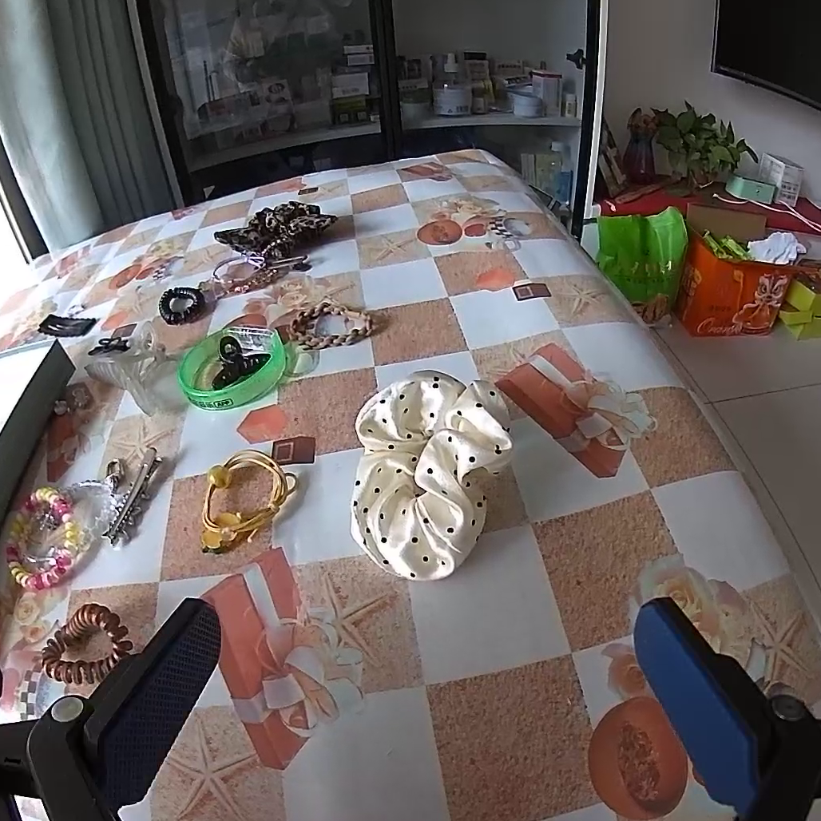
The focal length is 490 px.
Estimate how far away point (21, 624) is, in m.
0.201
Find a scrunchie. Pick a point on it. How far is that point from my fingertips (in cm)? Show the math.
Where the fingertips would meet: pixel (429, 598), depth ≈ 12.9 cm
Scrunchie: pixel (431, 432), depth ≈ 22.9 cm
Ahead = object depth − fingertip depth = 22.9 − 12.9 = 10.0 cm
Right of the fingertips ≈ 0.2 cm
Down from the fingertips ≈ -5.1 cm
Straight-line distance = √(ahead² + right² + down²) = √(10.0² + 0.2² + (-5.1)²) = 11.2 cm
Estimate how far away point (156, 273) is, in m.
0.437
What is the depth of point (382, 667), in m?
0.192
